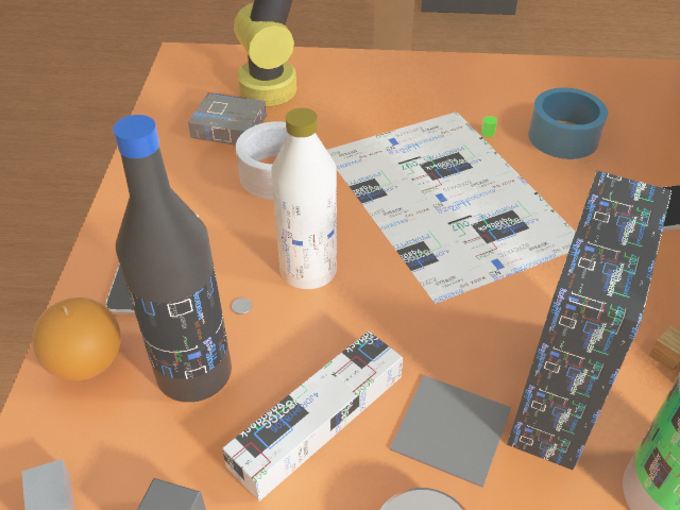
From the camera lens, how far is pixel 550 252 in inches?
34.27

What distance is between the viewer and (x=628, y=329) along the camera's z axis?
533 mm

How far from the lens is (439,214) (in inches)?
36.07

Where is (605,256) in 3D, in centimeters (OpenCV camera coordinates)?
(20.3, 0.1, 56.8)

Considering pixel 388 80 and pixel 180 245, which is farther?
pixel 388 80

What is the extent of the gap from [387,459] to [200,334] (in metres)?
0.206

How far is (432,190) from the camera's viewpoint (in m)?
0.946

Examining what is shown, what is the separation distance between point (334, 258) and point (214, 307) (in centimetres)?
19.5

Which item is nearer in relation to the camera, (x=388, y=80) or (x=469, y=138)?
(x=469, y=138)

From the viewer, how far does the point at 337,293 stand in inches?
32.56

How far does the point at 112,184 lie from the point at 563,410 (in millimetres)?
622

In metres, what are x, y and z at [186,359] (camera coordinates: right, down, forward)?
(-0.140, 0.095, 0.681)

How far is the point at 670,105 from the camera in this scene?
107.6cm

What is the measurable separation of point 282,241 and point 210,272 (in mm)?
164

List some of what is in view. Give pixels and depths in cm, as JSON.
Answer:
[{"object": "box", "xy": [225, 118], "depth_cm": 100.9}, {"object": "tile", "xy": [452, 430], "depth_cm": 70.4}, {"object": "cylinder", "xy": [489, 126], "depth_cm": 101.2}]

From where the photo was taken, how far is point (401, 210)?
3.020 feet

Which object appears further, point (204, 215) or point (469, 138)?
point (469, 138)

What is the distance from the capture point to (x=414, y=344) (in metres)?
0.778
